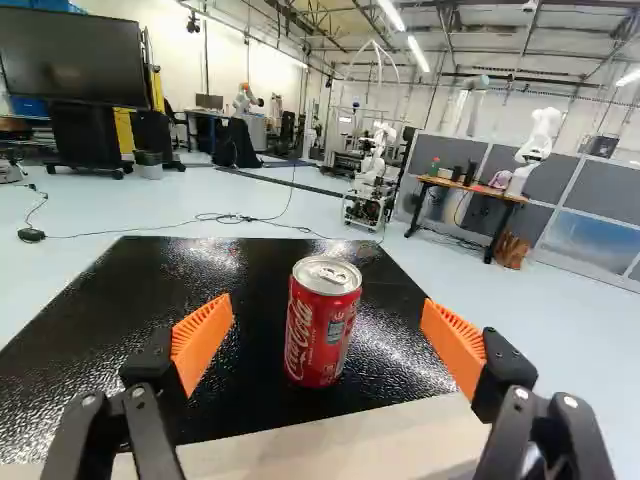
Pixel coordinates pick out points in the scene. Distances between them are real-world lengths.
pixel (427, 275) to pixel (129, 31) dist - 4.09 metres
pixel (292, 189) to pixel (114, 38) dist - 2.74 metres
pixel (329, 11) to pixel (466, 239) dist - 6.48 metres
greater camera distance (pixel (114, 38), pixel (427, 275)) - pixel (114, 38)
